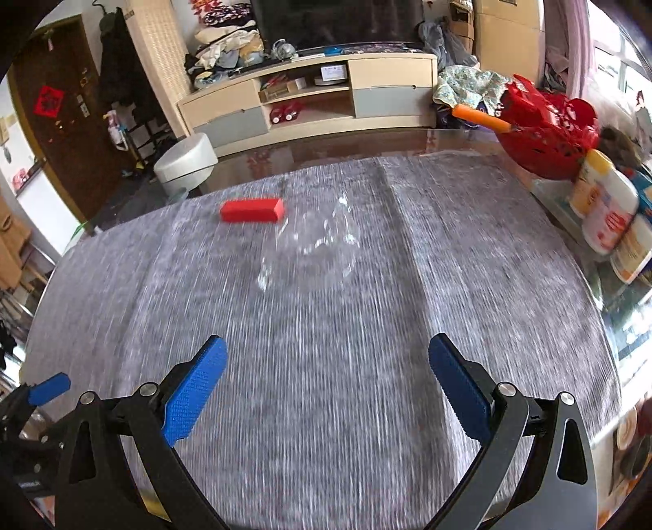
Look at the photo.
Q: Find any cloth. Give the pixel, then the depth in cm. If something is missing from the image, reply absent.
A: (326, 326), 19.3 cm
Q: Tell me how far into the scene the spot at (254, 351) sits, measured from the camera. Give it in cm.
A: 18.9 cm
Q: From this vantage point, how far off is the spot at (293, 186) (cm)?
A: 31.3 cm
